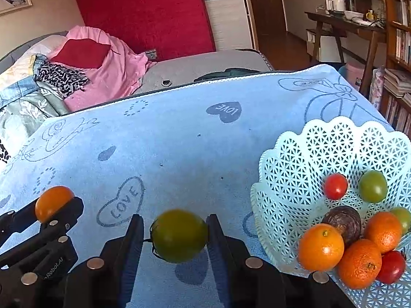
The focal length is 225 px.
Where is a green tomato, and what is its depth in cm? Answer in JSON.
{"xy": [180, 235], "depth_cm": 10.8}
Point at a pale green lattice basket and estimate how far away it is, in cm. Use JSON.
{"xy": [314, 152], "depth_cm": 20.7}
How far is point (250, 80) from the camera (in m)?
0.46
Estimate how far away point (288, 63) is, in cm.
246.2
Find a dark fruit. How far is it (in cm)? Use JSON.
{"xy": [344, 219], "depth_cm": 14.0}
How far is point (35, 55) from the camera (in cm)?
132.0
